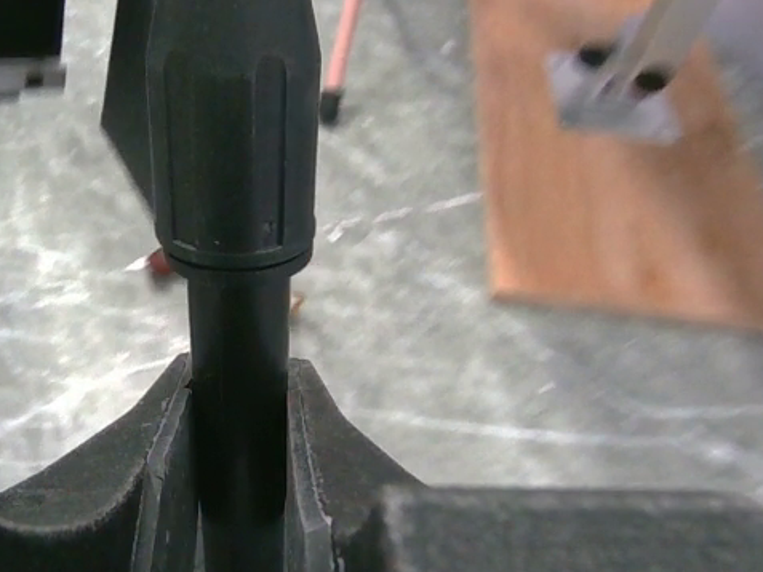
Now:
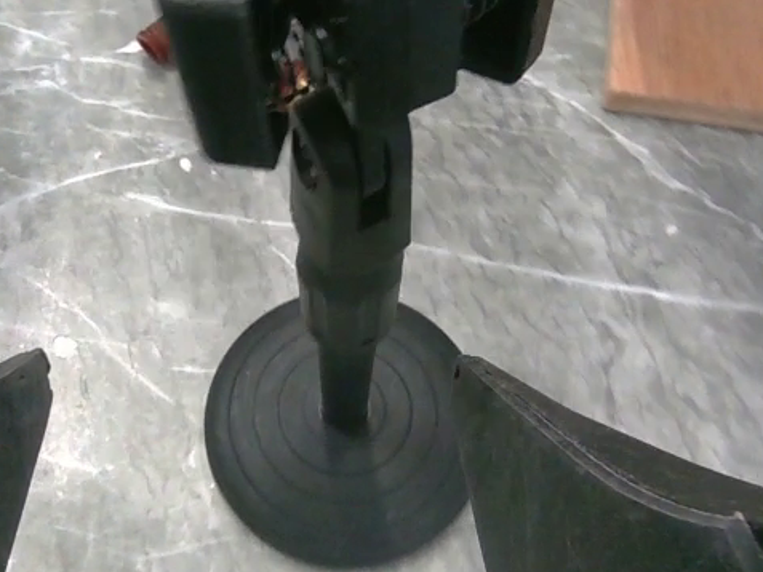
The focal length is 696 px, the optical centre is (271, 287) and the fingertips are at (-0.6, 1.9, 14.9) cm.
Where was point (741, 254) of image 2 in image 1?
[594, 401]
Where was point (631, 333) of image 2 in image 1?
[530, 466]
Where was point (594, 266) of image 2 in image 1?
[501, 418]
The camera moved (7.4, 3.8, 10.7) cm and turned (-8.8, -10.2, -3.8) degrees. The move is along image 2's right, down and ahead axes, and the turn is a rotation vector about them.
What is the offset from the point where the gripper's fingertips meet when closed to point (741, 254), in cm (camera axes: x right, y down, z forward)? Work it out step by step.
In image 1: (594, 401)
Lens distortion: small
Without the rotation = (594, 401) rotated by (8.8, 10.2, 3.8) degrees = (747, 326)
Parallax in y = 326 - 254 = 72 px
Pixels from centre = 326 - 287 = 39 px
Depth = (focal length × move down - pixels from centre × move ahead) / parallax = (696 × 3.8 - 39 × 10.7) / 72 = (2644.8 - 417.3) / 72 = 2227.5 / 72 = 30.9 cm
Right of the camera ≈ 21.1 cm
Down from the camera ≈ -1.5 cm
From the fingertips = (right, down, depth) - fingertips = (21.1, -1.5, 30.9) - (-0.6, 1.9, 14.9) = (21.7, -3.4, 16.0) cm
Between the fingers? no
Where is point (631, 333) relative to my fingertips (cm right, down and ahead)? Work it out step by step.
In image 1: (530, 466)
Lens distortion: small
Without the rotation = (530, 466) rotated by (8.8, 10.2, 3.8) degrees = (662, 387)
Parallax in y = 387 - 333 = 54 px
Pixels from centre = 387 - 287 = 100 px
Depth = (focal length × move down - pixels from centre × move ahead) / parallax = (696 × 3.8 - 100 × 10.7) / 54 = (2644.8 - 1070) / 54 = 1574.8 / 54 = 29.2 cm
Right of the camera = (x - centre x) × depth / focal length = (631 - 271) × 29.2 / 696 = 15.1 cm
Down from the camera = (y - centre y) × depth / focal length = (333 - 287) × 29.2 / 696 = 1.9 cm
From the fingertips = (right, down, depth) - fingertips = (15.1, 1.9, 29.2) - (-0.6, 1.9, 14.9) = (15.7, 0.0, 14.3) cm
Between the fingers? no
